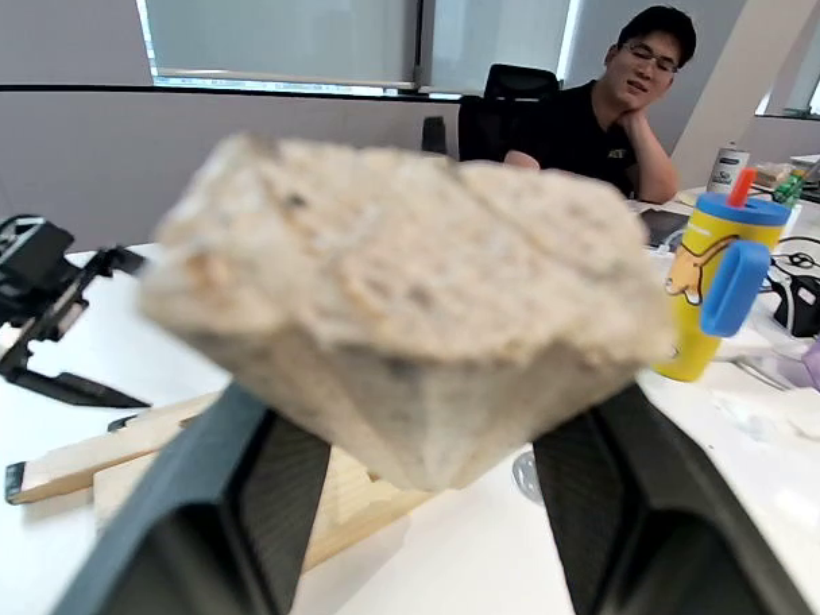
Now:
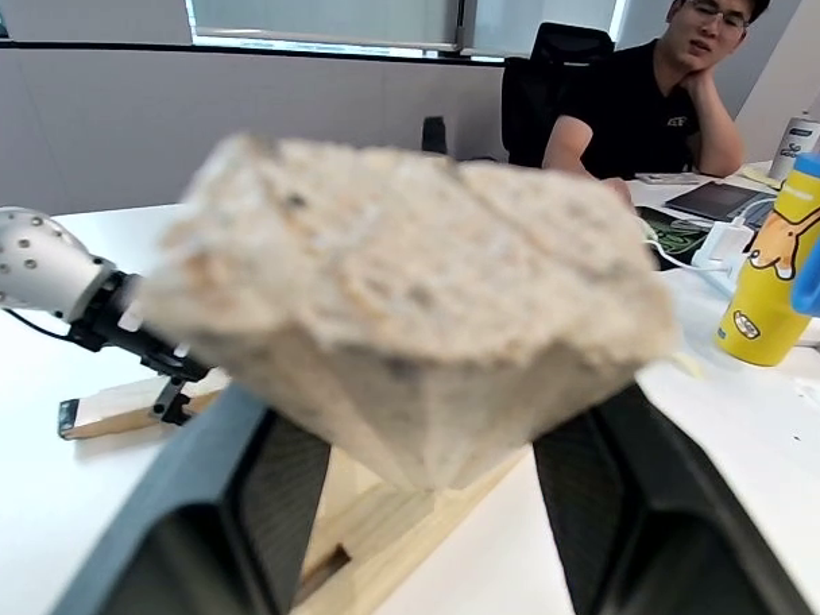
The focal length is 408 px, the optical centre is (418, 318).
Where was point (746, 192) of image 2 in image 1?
[680, 217]
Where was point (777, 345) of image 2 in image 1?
[694, 362]
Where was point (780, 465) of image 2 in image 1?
hidden
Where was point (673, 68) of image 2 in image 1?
[611, 106]
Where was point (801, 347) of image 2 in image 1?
[720, 362]
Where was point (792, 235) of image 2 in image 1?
[696, 266]
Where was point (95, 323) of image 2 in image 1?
moved
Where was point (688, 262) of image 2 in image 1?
hidden
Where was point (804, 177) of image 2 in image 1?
[703, 215]
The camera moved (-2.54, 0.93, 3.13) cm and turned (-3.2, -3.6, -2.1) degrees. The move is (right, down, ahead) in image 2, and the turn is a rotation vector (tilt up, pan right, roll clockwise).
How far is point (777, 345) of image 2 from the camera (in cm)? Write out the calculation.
Same point in image 1: (694, 362)
Lens distortion: small
Corrected for the turn = (694, 362) rotated by (3.2, 3.6, 2.1) degrees = (730, 352)
Shift in x = 730 - 777 = -47 px
Pixels from centre = 730 - 418 = 312 px
Depth = (focal length * move right - pixels from centre * move ahead) / shift = (408 * (-2.54) - 312 * 3.13) / (-47) = (-1036.32 - 976.56) / (-47) = -2012.88 / (-47) = 42.8 cm
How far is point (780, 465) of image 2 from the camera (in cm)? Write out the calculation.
Same point in image 1: hidden, so can't triangulate
Estimated depth ≈ 33.0 cm
